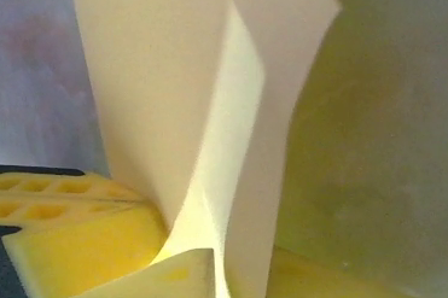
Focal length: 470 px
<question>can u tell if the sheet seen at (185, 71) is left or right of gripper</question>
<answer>Left, judging by the image.</answer>
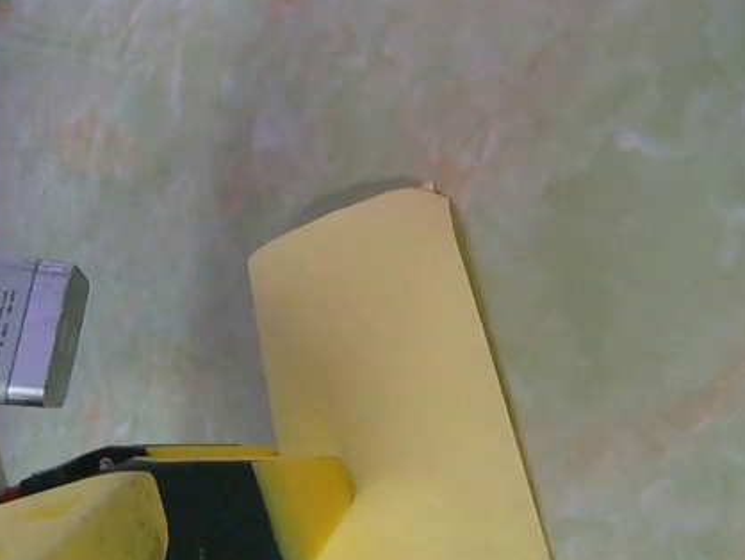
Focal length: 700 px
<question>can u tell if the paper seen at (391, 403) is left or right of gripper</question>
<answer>Left, judging by the image.</answer>
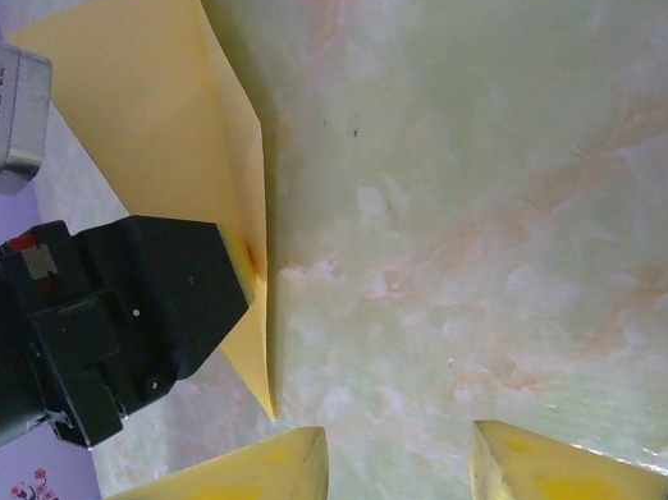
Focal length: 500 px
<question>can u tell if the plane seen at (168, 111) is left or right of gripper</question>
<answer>Left, judging by the image.</answer>
